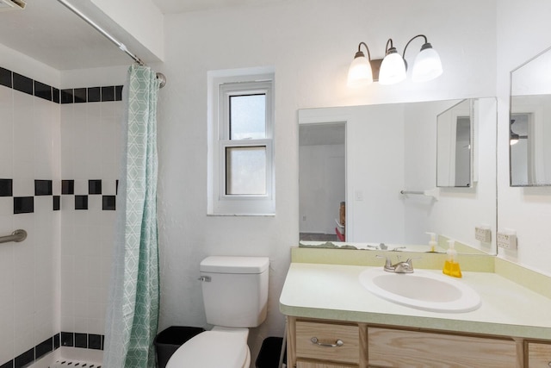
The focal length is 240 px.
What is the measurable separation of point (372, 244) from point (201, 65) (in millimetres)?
1519

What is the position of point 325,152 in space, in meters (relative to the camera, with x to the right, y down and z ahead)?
(0.29, -0.19, 1.39)

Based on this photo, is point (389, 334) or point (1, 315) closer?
point (389, 334)

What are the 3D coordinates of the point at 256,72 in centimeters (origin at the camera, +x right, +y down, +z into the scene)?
(-13, -73, 156)

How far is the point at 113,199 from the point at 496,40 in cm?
248

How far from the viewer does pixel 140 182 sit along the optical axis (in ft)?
4.23

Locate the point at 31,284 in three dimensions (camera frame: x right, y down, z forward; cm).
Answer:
(-156, 64, 151)

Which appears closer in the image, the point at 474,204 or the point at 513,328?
the point at 513,328

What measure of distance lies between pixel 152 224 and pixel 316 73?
1.32m

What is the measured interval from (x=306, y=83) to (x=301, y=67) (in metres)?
0.10

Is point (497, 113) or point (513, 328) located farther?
point (497, 113)

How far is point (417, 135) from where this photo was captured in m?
1.32

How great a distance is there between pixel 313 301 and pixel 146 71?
145 centimetres

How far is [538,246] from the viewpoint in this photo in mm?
1016

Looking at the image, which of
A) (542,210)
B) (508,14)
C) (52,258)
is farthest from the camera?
(52,258)

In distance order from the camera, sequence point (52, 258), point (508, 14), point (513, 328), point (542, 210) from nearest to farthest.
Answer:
point (513, 328), point (542, 210), point (508, 14), point (52, 258)

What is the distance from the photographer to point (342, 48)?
1.38 metres

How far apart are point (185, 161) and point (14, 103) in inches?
41.7

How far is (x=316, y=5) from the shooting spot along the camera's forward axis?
1.40 m

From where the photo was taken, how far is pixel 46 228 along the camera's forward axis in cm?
160

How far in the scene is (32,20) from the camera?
1.20 metres

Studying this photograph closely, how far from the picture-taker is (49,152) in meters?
1.62

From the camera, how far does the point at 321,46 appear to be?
140 cm
